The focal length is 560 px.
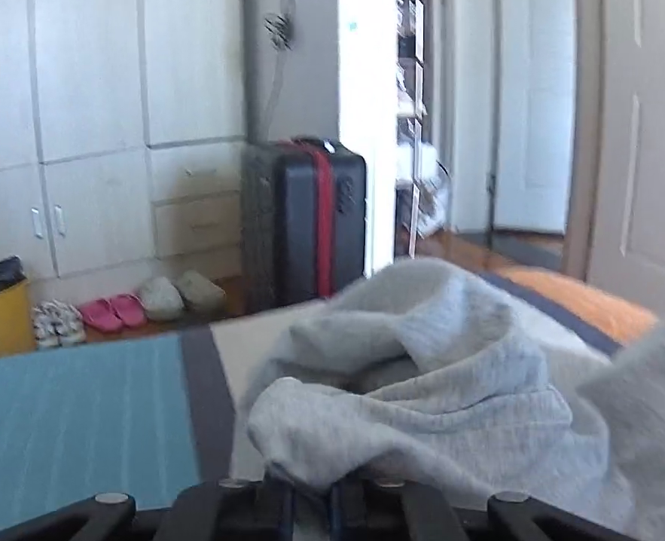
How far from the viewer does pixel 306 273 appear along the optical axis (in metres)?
1.19

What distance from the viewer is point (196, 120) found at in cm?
179.1

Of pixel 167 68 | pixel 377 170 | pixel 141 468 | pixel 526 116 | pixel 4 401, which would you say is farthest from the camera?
pixel 526 116

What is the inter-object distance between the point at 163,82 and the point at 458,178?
152.1cm

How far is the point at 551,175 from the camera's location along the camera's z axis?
2.64 meters

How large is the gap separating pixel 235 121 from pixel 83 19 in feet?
2.06

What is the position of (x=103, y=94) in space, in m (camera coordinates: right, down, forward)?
(-0.703, -0.564, 1.595)

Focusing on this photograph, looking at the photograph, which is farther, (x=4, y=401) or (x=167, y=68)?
(x=167, y=68)

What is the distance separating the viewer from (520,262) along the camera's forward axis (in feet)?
7.46

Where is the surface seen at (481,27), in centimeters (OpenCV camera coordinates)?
(72.9, -119.3, 249.5)

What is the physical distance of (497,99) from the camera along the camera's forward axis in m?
2.60

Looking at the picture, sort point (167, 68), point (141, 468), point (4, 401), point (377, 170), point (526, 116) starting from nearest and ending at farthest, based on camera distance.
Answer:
1. point (141, 468)
2. point (4, 401)
3. point (377, 170)
4. point (167, 68)
5. point (526, 116)

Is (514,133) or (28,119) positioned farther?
(514,133)

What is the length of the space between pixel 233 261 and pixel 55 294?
641 mm

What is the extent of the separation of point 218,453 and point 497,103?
8.586 feet

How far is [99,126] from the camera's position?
161.9 cm

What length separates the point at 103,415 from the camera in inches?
14.85

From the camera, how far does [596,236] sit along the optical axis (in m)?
1.73

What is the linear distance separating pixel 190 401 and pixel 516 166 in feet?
8.52

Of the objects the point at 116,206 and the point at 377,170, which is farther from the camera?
the point at 116,206

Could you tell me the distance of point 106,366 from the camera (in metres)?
0.46

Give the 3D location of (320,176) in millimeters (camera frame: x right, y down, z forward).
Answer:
(-24, -193, 1142)

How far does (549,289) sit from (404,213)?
3.781 feet
